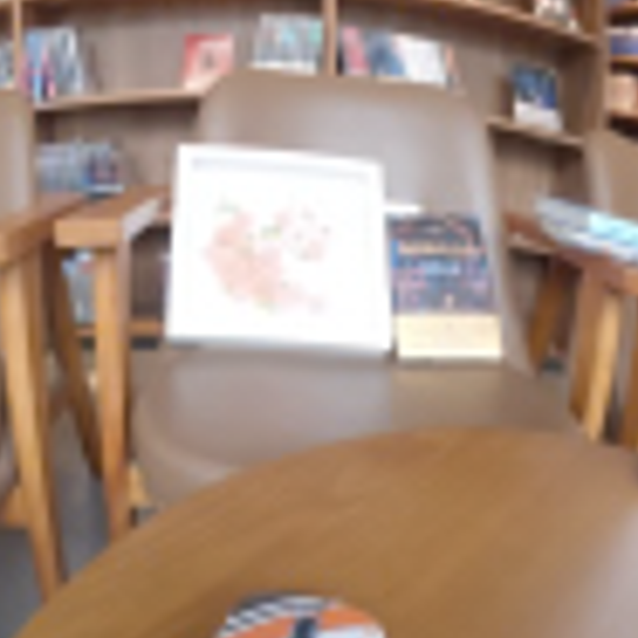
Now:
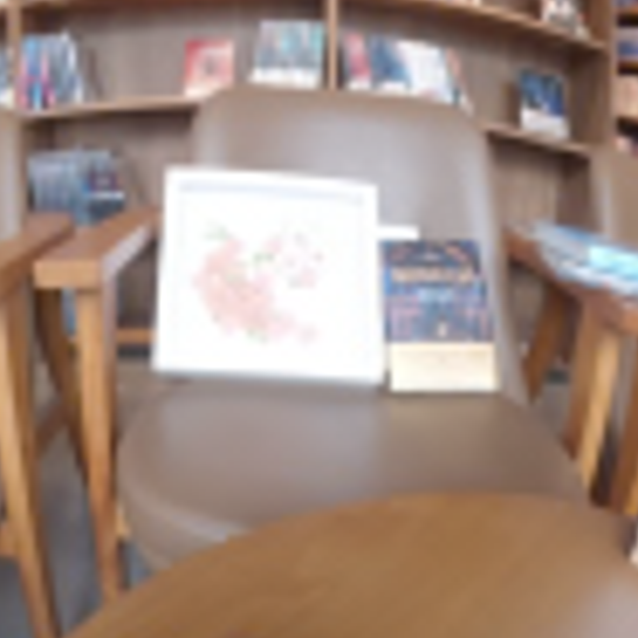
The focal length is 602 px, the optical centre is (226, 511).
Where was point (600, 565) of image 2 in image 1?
[621, 493]
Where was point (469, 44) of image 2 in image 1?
[463, 38]
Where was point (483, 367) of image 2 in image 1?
[489, 337]
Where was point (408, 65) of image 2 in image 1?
[403, 58]
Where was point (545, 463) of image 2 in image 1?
[555, 418]
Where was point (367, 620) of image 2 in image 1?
[407, 532]
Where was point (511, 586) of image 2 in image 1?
[541, 506]
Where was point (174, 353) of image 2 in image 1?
[186, 321]
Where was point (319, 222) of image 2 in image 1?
[326, 197]
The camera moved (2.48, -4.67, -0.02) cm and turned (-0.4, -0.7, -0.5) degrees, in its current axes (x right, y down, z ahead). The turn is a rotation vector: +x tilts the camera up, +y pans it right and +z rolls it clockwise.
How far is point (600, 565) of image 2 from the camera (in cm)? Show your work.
In image 1: (621, 493)
Lens distortion: too large to triangulate
Depth: about 32.8 cm
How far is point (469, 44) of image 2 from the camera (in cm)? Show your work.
In image 1: (463, 38)
Lens distortion: too large to triangulate
Depth: about 132.6 cm
